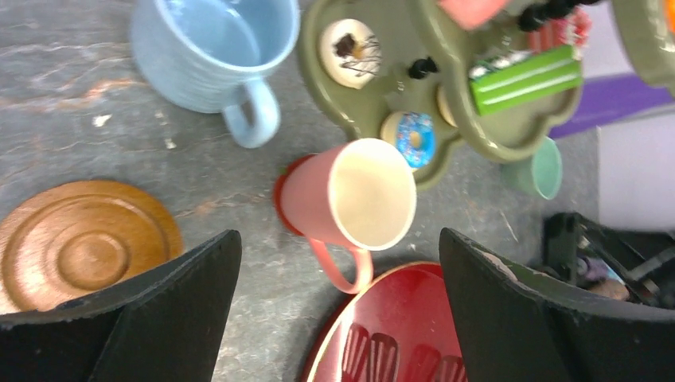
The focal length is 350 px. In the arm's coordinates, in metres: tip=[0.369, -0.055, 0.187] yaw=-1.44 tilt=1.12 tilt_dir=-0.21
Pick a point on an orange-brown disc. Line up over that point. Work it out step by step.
Orange-brown disc: at (92, 232)
Where the gripper would land: (223, 237)
Error right in the image ≈ -0.089 m
Error up in the image ≈ 0.004 m
Image right, in the arm's axes = (cos(yaw), sin(yaw)) = (cos(-1.44), sin(-1.44)) = (0.130, -0.991)
Image up, in the arm's axes = (-sin(yaw), cos(yaw)) = (0.991, 0.130)
Move = error right × image right + error up × image up = -0.089 × (0.130, -0.991) + 0.004 × (0.991, 0.130) = (-0.008, 0.089) m
Goal = tip + move = (0.369, -0.055) + (-0.008, 0.089) = (0.361, 0.034) m
Distance to move = √((-0.008)² + 0.089²) = 0.089 m
Lined up before moving (within 0.02 m)? 0.089 ≥ 0.02, so no
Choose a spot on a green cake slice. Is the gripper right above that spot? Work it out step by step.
Green cake slice: at (547, 75)
Where the gripper would land: (223, 237)
Error right in the image ≈ 0.174 m
Error up in the image ≈ 0.115 m
Image right, in the arm's axes = (cos(yaw), sin(yaw)) = (cos(-1.44), sin(-1.44)) = (0.130, -0.991)
Image up, in the arm's axes = (-sin(yaw), cos(yaw)) = (0.991, 0.130)
Move = error right × image right + error up × image up = 0.174 × (0.130, -0.991) + 0.115 × (0.991, 0.130) = (0.137, -0.157) m
Goal = tip + move = (0.369, -0.055) + (0.137, -0.157) = (0.506, -0.212) m
Distance to move = √(0.137² + (-0.157)²) = 0.208 m
Lined up (within 0.02 m)? 0.208 ≥ 0.02, so no
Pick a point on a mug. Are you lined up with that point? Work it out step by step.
Mug: at (200, 79)
Where the gripper would land: (223, 237)
Error right in the image ≈ -0.039 m
Error up in the image ≈ 0.101 m
Image right, in the arm's axes = (cos(yaw), sin(yaw)) = (cos(-1.44), sin(-1.44)) = (0.130, -0.991)
Image up, in the arm's axes = (-sin(yaw), cos(yaw)) = (0.991, 0.130)
Move = error right × image right + error up × image up = -0.039 × (0.130, -0.991) + 0.101 × (0.991, 0.130) = (0.095, 0.052) m
Goal = tip + move = (0.369, -0.055) + (0.095, 0.052) = (0.464, -0.003) m
Distance to move = √(0.095² + 0.052²) = 0.108 m
Lined up (within 0.02 m)? 0.108 ≥ 0.02, so no
